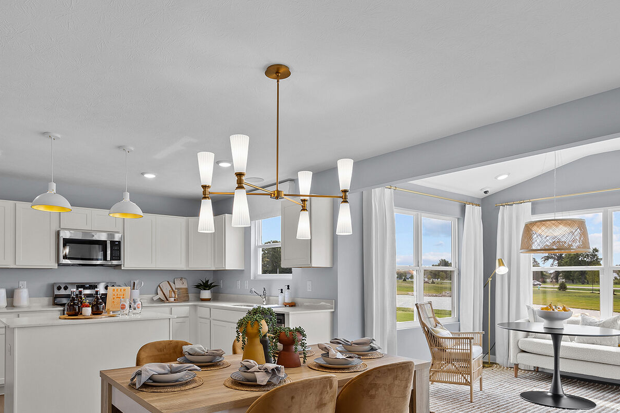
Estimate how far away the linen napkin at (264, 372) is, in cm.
210.2
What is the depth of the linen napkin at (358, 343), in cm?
275.6
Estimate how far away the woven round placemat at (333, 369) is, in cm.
242.2
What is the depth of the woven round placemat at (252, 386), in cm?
204.1
